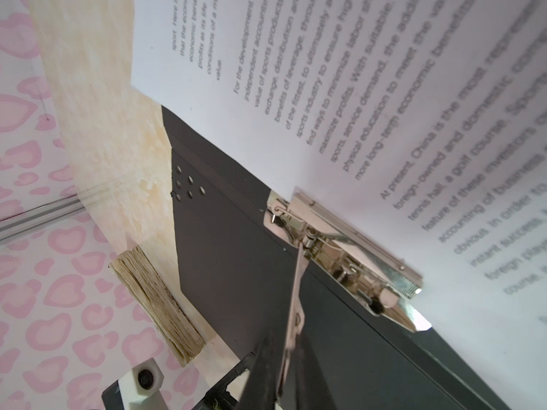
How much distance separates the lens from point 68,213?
62.9 cm

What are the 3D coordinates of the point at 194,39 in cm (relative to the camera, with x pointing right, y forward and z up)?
(-4.1, 13.1, 8.1)

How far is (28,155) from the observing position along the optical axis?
0.472 m

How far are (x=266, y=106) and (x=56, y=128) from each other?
1.753 feet

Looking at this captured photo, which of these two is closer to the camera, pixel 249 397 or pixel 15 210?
pixel 249 397

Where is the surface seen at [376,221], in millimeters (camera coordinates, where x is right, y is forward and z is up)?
(44, 103, -7)

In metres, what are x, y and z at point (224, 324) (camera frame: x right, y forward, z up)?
(-0.059, 0.297, -0.137)

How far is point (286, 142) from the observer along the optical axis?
0.116 metres

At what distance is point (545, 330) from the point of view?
3.13 inches

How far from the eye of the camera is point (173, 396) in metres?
0.576

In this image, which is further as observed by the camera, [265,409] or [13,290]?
[13,290]

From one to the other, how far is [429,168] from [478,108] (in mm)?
21

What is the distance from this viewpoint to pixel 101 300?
59.7cm

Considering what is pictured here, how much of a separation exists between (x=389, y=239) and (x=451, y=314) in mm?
39

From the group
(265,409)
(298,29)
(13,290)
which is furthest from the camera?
(13,290)

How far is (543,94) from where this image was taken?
0.059 metres

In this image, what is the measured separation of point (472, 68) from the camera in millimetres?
65

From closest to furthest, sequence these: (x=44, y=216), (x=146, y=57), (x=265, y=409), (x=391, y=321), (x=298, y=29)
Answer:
1. (x=265, y=409)
2. (x=298, y=29)
3. (x=391, y=321)
4. (x=146, y=57)
5. (x=44, y=216)

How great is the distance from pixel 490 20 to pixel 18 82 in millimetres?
540

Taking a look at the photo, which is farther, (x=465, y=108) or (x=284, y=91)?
(x=284, y=91)

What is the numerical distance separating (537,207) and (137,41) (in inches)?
8.66

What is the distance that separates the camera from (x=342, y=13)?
80 mm

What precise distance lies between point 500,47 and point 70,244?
79.7 cm
